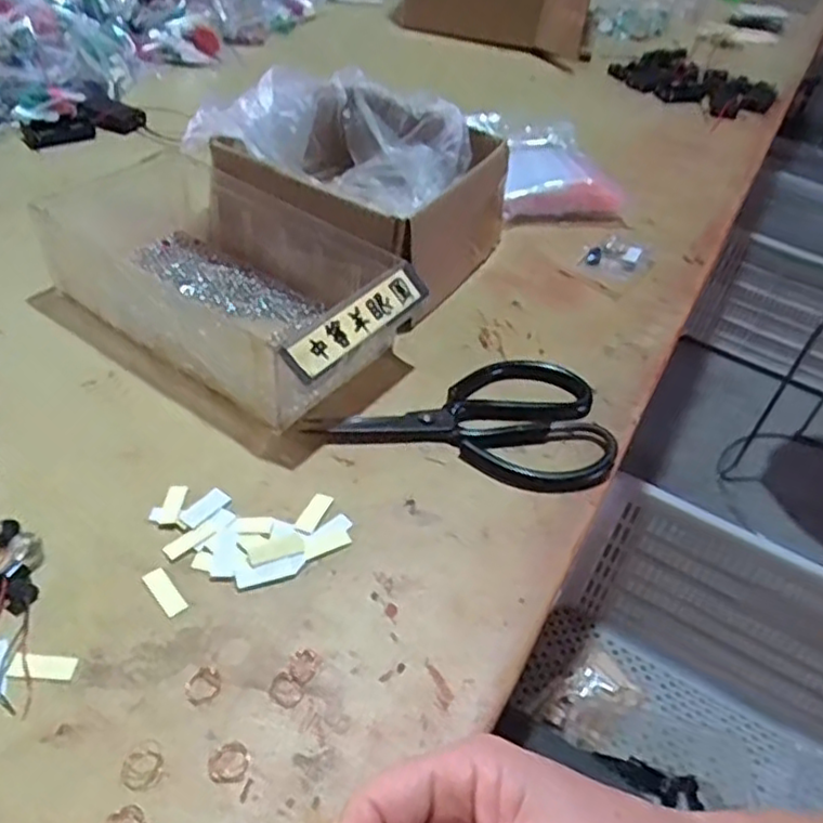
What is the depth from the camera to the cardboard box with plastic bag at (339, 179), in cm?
57.1
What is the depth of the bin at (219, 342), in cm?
49.4
